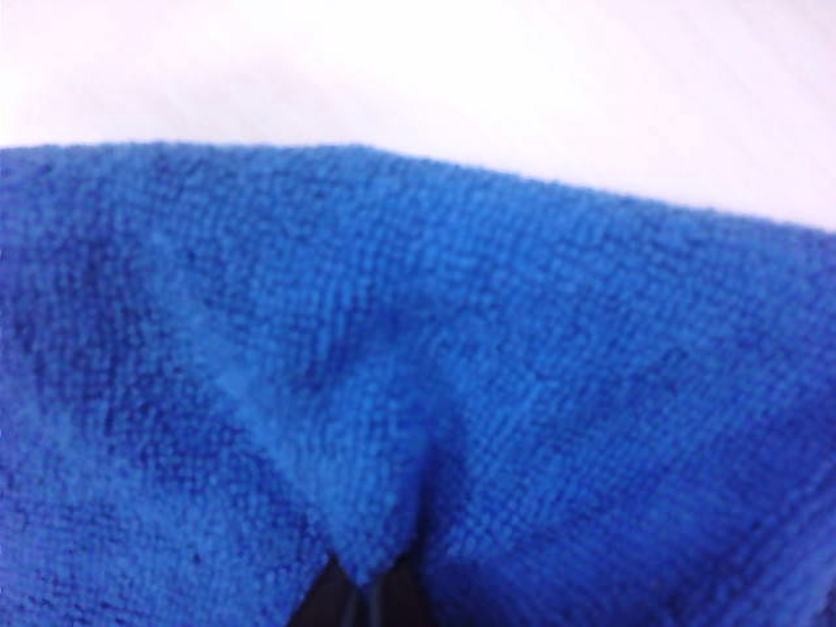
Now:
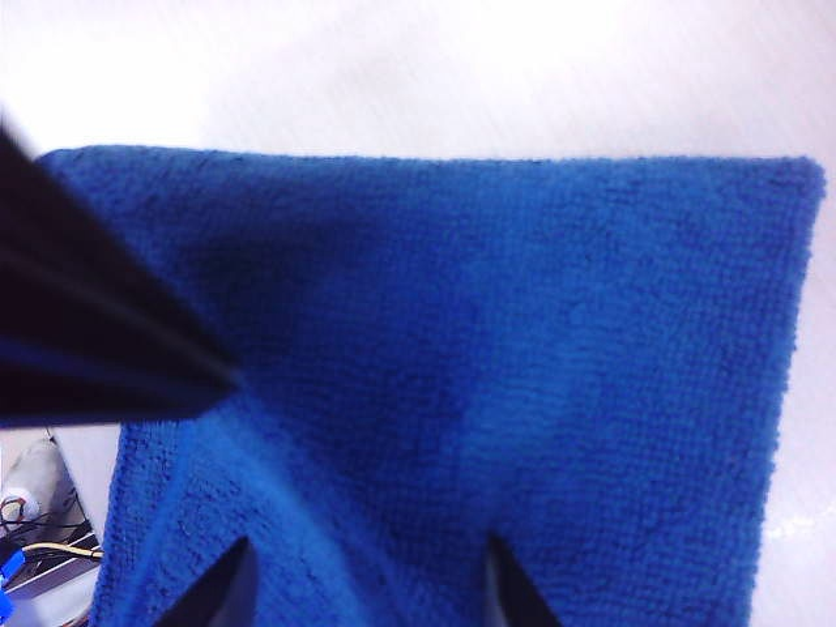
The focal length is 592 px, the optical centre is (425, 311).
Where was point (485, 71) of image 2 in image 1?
out of view
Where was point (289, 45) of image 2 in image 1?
out of view
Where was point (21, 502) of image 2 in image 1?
out of view
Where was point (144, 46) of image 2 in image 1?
out of view
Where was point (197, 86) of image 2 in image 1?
out of view
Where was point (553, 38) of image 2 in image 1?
out of view
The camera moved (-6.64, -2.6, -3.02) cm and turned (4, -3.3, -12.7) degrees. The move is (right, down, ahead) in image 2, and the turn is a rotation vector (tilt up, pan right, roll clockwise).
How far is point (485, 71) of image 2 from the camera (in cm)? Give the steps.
In image 1: out of view, so can't triangulate
Depth by eye: about 14.1 cm
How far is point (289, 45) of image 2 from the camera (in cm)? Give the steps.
In image 1: out of view, so can't triangulate
Depth by eye: about 15.2 cm
